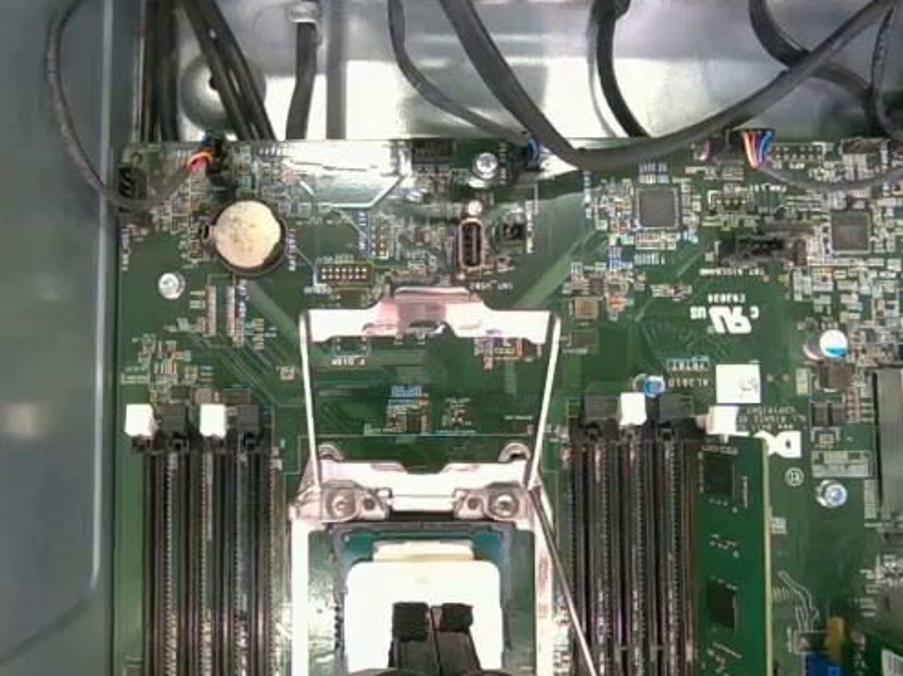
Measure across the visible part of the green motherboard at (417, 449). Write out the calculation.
Actual size ≈ 22.4 cm
Endpoints: (117, 448), (879, 453)
Apparent size = √((879 − 117)² + (453 − 448)²) = 762 px
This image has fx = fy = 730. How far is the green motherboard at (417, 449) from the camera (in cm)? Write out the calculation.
Depth = focal length × actual size ÷ apparent size = 730 × 22.4 ÷ 762 = 21.5 cm
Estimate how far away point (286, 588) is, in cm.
21.0
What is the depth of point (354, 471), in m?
0.21
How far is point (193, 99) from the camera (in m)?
0.24
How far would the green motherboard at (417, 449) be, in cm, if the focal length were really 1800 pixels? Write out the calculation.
Depth = focal length × actual size ÷ apparent size = 1800 × 22.4 ÷ 762 = 52.9 cm
